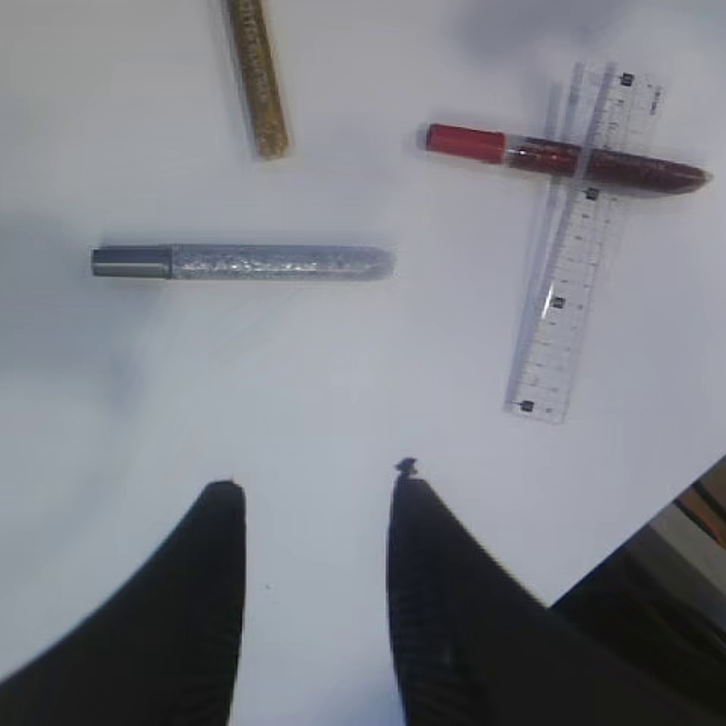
Scanning the gripper left-to-right across the camera view, does it line up with the silver glue pen located at (155, 260) before or after crossing where it is now? Format: JSON
Answer: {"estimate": "before"}
Which side of the red glitter glue pen located at (521, 152) is the inner side, facing the silver glue pen located at (155, 260), in the image, left or right? Format: JSON
Answer: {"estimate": "left"}
